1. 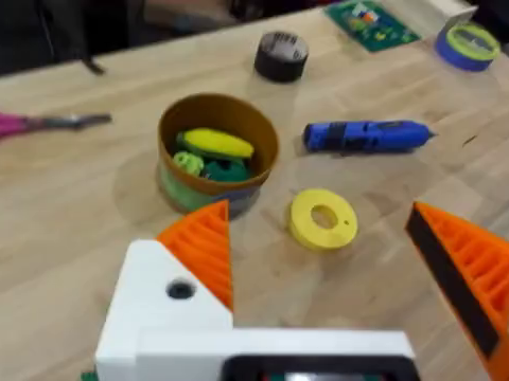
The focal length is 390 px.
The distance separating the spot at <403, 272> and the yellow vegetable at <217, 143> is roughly 28cm.
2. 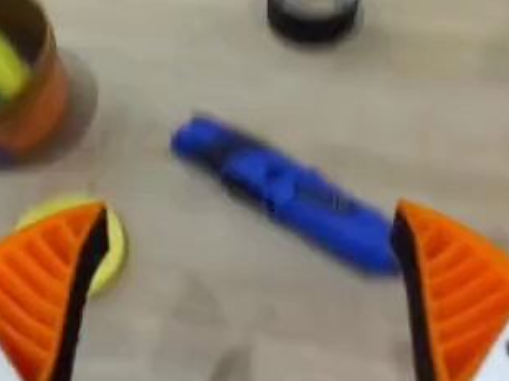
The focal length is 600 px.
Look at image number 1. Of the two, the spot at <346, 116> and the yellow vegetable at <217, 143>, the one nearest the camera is the yellow vegetable at <217, 143>.
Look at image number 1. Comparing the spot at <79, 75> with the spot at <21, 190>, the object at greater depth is the spot at <79, 75>.
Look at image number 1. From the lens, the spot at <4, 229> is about 41cm away.
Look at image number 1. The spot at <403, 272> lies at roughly 50cm from the camera.
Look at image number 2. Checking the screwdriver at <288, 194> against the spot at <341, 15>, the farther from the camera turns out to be the spot at <341, 15>.
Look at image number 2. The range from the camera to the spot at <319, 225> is 45cm.
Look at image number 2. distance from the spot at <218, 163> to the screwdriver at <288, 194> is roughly 6cm
